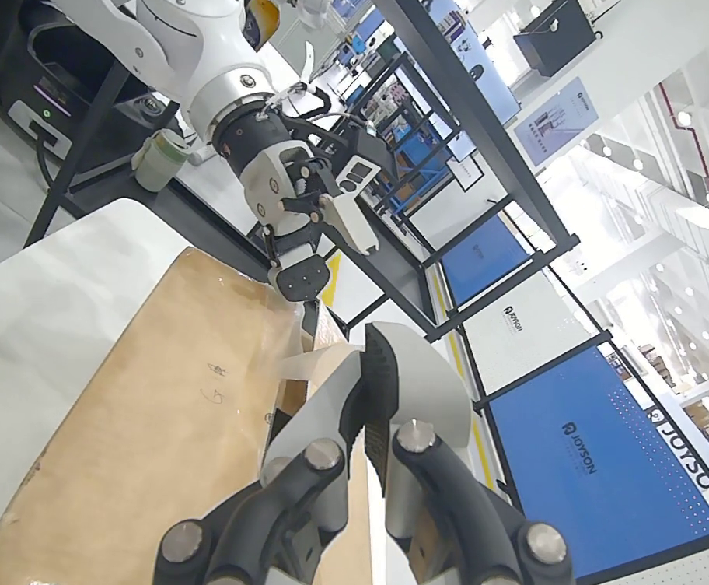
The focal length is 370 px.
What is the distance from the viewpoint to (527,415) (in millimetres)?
2579

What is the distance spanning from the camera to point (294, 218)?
336 mm

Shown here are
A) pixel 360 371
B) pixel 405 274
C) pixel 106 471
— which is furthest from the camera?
pixel 405 274

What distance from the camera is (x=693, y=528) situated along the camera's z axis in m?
1.511

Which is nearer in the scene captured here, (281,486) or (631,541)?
(281,486)

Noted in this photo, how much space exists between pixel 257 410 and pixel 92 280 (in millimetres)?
316

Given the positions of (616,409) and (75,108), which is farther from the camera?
(616,409)

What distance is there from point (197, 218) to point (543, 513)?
2403 mm

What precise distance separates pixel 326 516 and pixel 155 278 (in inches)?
20.78

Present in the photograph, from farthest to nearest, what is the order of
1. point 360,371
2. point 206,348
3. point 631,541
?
point 631,541
point 206,348
point 360,371

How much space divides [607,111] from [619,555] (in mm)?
3103

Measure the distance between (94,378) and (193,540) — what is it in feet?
0.659

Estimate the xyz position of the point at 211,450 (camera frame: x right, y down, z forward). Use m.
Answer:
(-0.093, 0.102, 0.234)

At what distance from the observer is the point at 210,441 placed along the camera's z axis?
0.238 meters

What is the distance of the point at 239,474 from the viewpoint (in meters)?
0.235

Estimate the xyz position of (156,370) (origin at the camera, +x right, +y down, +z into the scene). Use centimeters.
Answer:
(-13.2, 5.4, 25.0)

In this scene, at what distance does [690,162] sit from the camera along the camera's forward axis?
13.896 feet

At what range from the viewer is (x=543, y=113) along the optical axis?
110.38 inches

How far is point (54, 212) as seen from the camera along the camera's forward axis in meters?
0.752

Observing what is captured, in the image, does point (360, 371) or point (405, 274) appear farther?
point (405, 274)

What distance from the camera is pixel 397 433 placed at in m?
0.081

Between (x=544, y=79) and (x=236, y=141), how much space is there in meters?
3.330

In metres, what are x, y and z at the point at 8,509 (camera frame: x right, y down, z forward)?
(-0.154, 0.096, 0.157)
